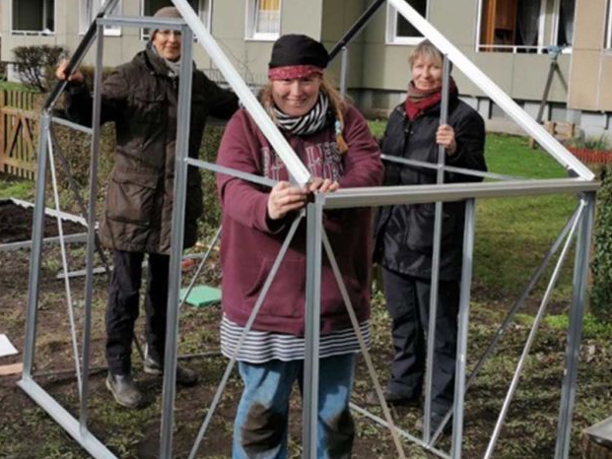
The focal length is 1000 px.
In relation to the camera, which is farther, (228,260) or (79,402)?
(79,402)

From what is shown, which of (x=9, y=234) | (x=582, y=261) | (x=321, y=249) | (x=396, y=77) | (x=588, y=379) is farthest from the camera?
(x=396, y=77)

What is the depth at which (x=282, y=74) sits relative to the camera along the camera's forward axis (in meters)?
3.19

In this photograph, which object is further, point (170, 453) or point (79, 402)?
point (79, 402)

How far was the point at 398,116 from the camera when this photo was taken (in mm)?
4978

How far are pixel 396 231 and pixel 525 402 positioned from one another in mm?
1256

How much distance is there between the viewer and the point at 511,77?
736 inches

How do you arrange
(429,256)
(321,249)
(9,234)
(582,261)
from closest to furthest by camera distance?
(321,249) → (582,261) → (429,256) → (9,234)

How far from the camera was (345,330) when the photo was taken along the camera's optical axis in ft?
10.9

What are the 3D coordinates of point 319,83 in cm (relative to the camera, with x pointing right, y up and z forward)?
(4, 48, 330)

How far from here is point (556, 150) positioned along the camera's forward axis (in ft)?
11.8

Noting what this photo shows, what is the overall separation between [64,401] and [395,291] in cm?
176

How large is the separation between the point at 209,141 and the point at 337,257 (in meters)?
5.65

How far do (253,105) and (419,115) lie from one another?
191cm

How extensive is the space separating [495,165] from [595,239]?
7.57 meters

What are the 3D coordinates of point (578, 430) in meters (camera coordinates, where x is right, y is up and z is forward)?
(1.32, -0.98, 4.96)

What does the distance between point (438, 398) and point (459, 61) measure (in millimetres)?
1608

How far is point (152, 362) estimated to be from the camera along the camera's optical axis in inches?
208

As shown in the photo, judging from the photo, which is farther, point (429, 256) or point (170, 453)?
point (429, 256)

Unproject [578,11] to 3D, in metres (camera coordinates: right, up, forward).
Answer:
(4.31, 3.47, 16.31)

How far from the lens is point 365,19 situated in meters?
4.86

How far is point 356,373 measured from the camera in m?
5.63

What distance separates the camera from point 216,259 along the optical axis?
327 inches
